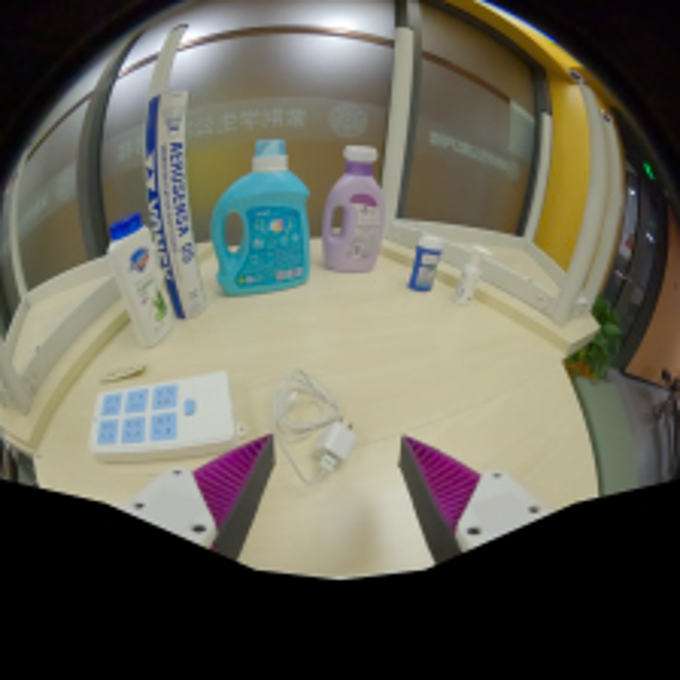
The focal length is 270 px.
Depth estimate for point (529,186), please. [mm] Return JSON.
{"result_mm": 898}

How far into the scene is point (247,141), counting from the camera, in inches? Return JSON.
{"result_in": 22.0}

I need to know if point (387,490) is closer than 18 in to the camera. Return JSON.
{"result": true}

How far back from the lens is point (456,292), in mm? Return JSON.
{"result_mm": 508}

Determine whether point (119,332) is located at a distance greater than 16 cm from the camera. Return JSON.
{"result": true}

